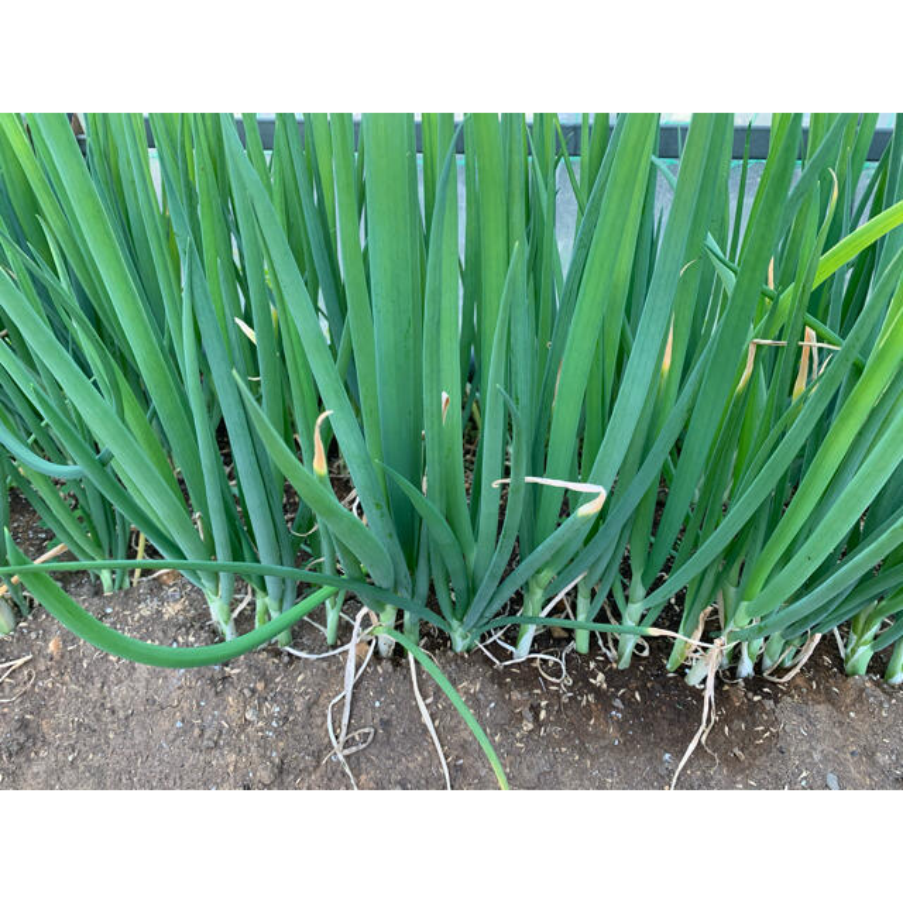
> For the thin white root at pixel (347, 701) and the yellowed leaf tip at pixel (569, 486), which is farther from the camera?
The thin white root.
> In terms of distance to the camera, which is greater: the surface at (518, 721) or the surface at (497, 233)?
The surface at (518, 721).
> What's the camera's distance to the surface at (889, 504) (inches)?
19.2in.
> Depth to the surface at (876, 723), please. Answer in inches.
20.8in.
